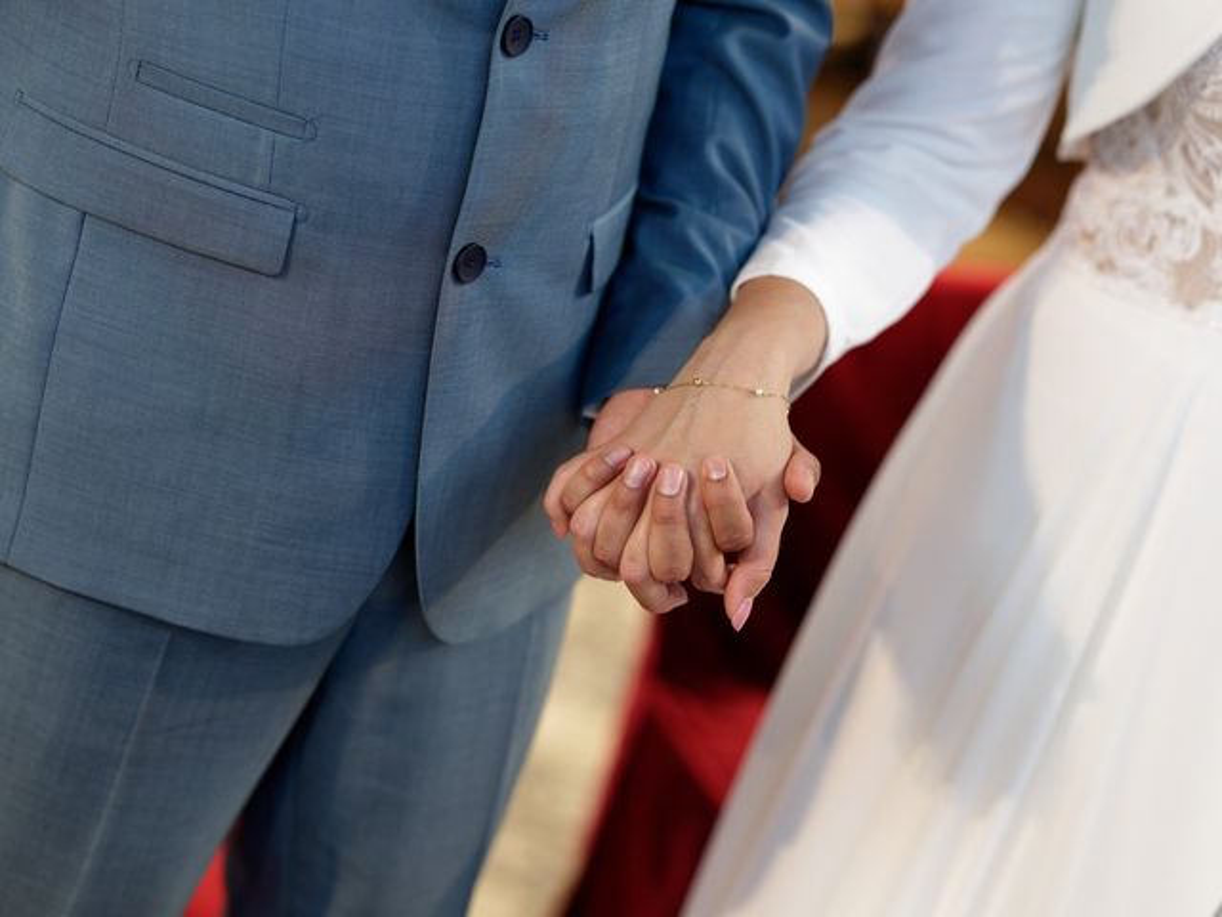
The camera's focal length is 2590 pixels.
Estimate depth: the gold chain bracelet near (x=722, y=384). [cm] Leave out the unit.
117.0
